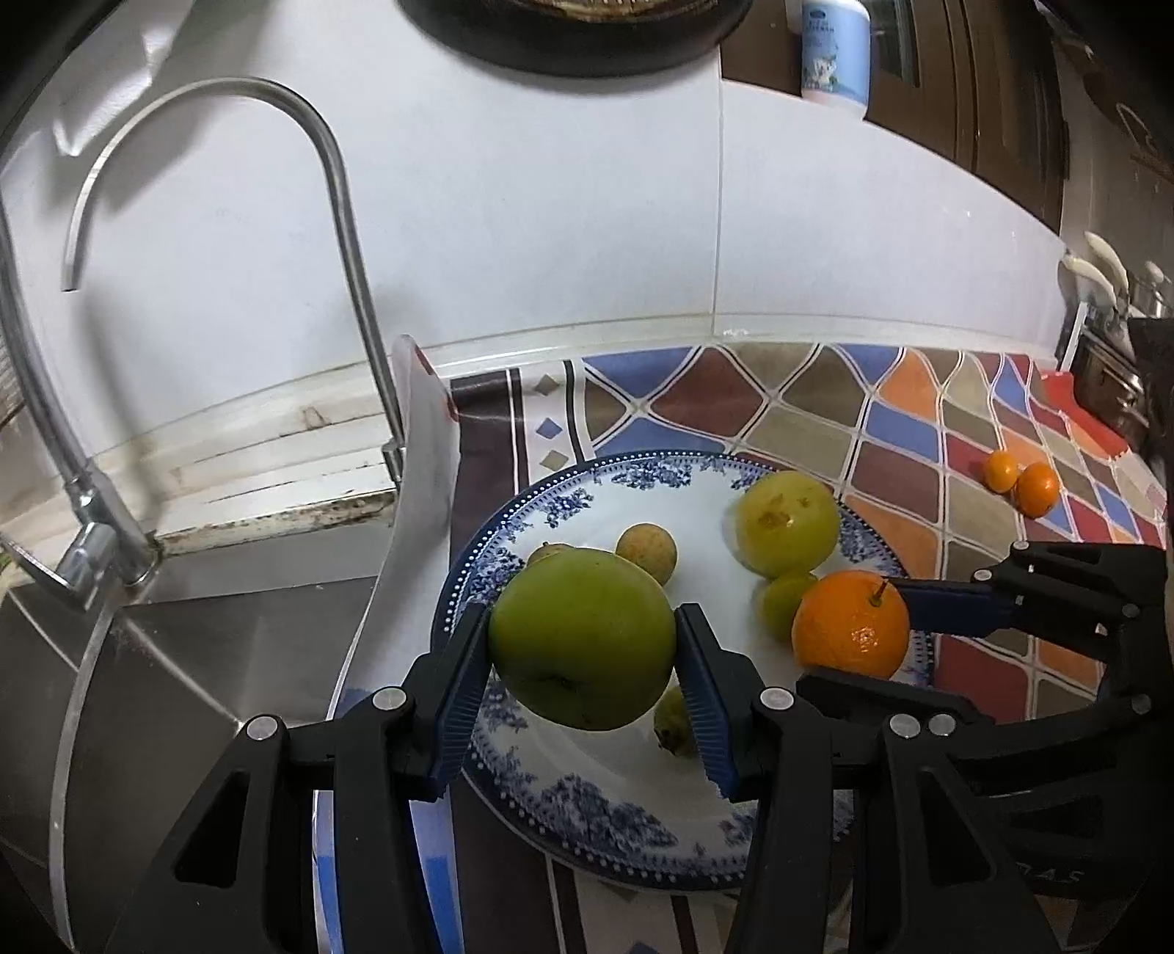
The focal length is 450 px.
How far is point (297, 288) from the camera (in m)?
0.23
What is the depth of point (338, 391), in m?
0.28
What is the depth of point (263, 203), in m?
0.19
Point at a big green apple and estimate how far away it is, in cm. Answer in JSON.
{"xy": [583, 636], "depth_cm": 9.6}
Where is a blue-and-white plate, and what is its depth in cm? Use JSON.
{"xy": [587, 823], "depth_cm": 11.6}
